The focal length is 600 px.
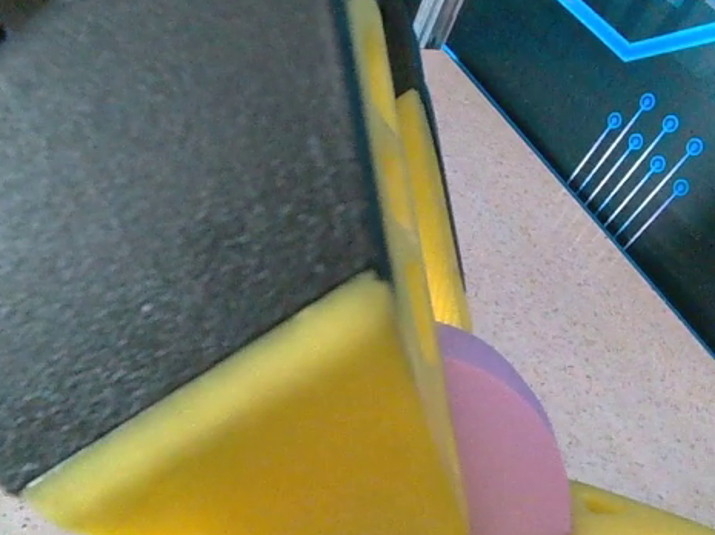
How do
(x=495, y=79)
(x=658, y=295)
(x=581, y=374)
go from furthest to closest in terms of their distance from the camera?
(x=495, y=79) → (x=658, y=295) → (x=581, y=374)

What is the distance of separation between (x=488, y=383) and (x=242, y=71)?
4.2 centimetres

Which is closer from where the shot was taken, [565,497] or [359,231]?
[359,231]

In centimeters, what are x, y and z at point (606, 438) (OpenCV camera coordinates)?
(20.3, 14.0, 47.2)

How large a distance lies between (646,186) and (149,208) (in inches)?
27.34

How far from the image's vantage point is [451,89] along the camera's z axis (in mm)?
779

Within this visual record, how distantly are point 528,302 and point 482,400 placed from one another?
1.666 feet

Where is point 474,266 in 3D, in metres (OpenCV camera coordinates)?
(0.111, -0.001, 0.564)

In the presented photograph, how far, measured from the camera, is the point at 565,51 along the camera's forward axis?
71.8 cm

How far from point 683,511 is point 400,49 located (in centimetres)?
48.3

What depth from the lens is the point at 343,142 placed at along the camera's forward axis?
0.04 metres

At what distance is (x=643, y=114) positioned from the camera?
642 mm

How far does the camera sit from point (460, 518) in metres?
0.06

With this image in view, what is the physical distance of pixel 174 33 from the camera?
0.156 ft

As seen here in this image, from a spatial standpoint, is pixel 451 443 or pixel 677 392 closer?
pixel 451 443

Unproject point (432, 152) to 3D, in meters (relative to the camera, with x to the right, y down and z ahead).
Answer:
(0.013, -0.019, 0.103)

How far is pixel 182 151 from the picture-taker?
0.05 metres

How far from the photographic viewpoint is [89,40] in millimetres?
49

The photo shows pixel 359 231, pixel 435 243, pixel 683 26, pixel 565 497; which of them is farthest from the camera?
pixel 683 26

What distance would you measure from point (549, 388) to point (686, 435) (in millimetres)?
134

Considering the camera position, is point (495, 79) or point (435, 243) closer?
point (435, 243)

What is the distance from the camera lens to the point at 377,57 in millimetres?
59
